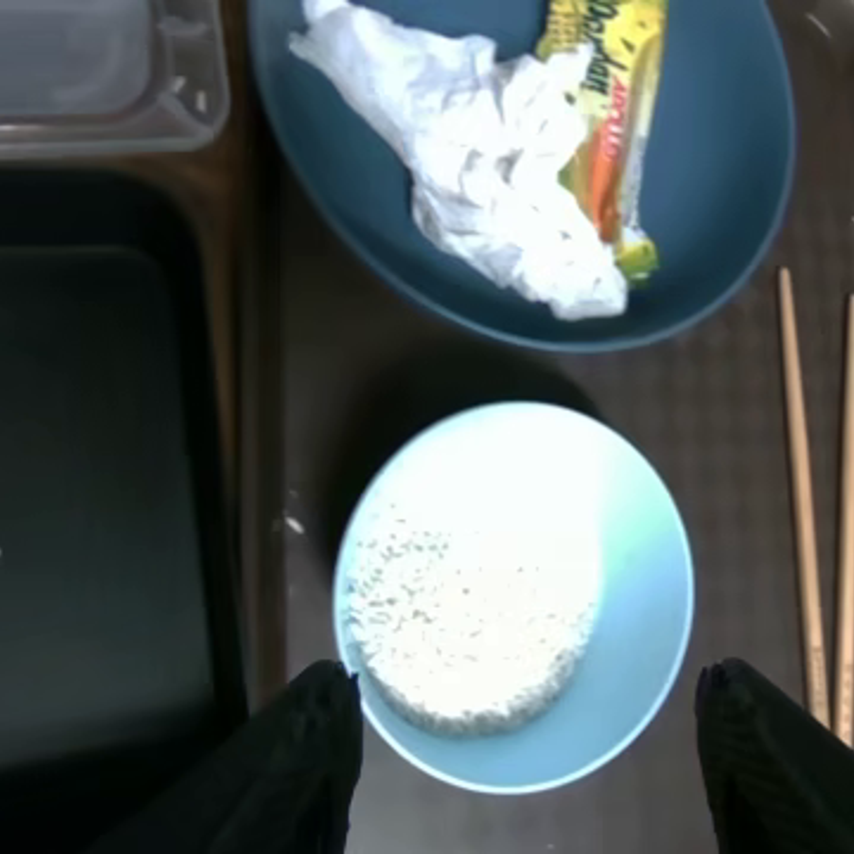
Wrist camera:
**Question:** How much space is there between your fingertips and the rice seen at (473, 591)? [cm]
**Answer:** 17.4 centimeters

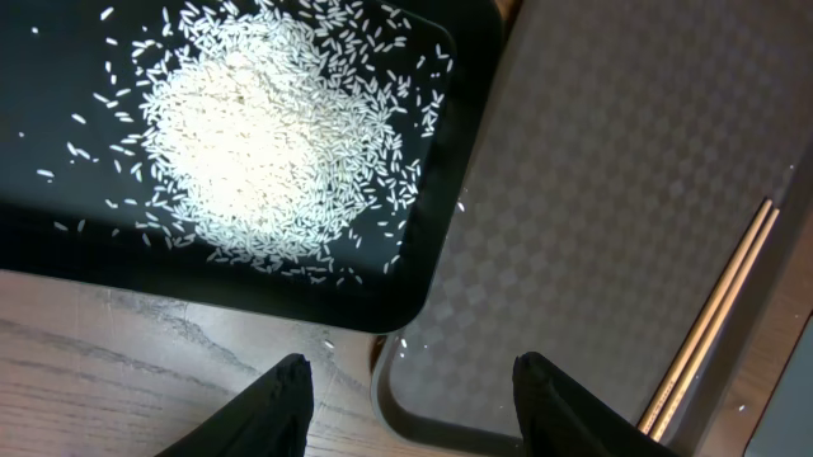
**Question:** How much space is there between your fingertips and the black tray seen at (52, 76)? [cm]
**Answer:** 22.2 centimeters

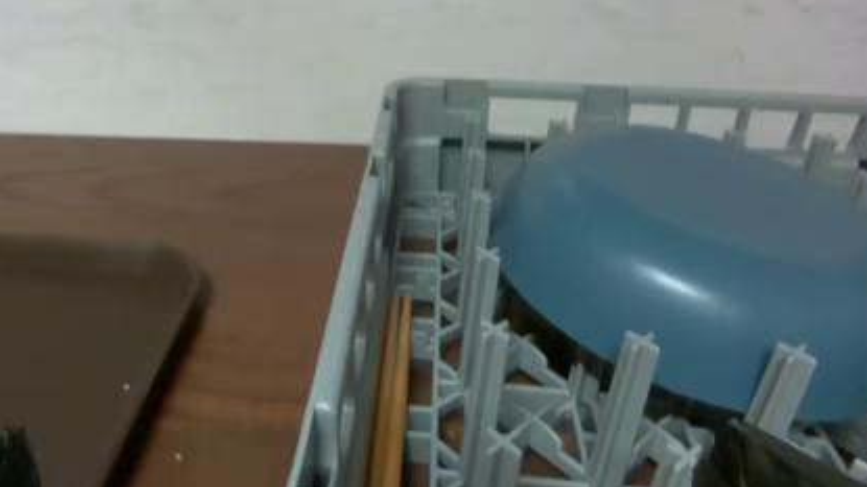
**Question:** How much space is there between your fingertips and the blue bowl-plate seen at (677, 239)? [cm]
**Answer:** 22.4 centimeters

